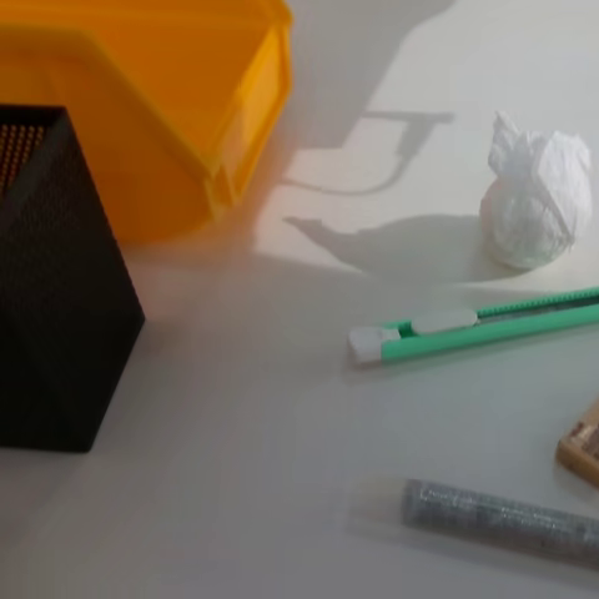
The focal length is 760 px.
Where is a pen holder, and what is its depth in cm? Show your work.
Position in the image: (70, 311)
Edges: (71, 125), (71, 451)
Apparent size = 451 - 125 = 326 px
True size ≈ 12.0 cm
Depth = focal length · true size / apparent size = 760 · 12.0 / 326 = 28.0 cm
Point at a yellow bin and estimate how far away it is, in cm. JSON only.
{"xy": [172, 86], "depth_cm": 43.2}
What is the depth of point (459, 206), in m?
0.393
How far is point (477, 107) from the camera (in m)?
0.455
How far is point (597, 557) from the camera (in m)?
0.252
